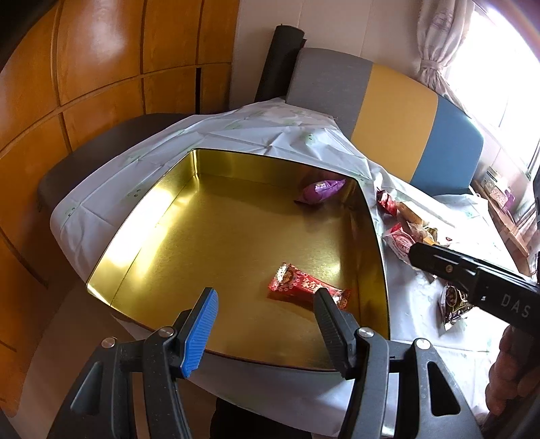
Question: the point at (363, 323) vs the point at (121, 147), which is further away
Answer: the point at (121, 147)

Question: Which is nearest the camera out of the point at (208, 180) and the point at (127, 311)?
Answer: the point at (127, 311)

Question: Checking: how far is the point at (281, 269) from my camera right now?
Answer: roughly 215 millimeters

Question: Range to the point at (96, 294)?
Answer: roughly 146 millimeters

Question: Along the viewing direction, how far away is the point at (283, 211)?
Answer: roughly 298 millimeters

